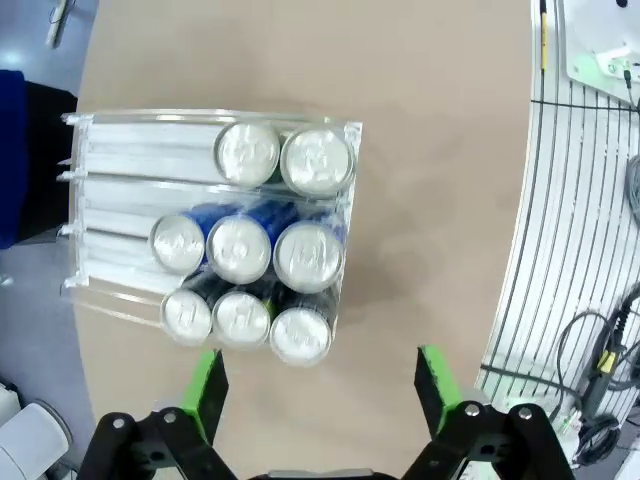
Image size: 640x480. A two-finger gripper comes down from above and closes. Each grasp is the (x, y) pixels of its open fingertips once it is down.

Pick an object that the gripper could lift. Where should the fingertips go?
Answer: [[283, 200], [292, 118]]

